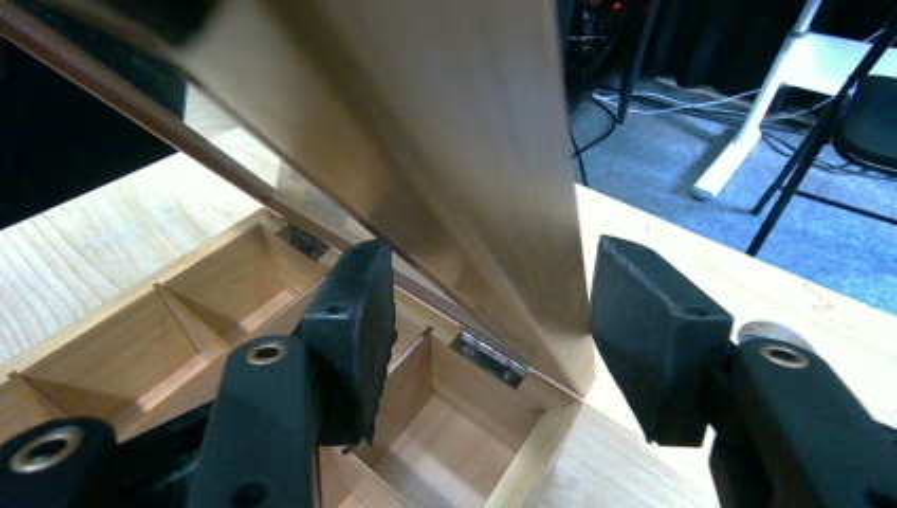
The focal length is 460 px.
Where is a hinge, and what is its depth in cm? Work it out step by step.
Location: (487, 354)
Opposite edges: (458, 337), (522, 377)
Span in pixels = sqrt((522 - 458)^2 + (377 - 337)^2) = 75 px
Real span: about 3.6 cm
Distance from the camera = focal length * real span / span in pixels = 460 * 3.6 / 75 = 22.1 cm
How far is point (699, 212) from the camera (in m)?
1.354
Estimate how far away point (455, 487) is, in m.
0.241
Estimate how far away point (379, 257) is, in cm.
9.5
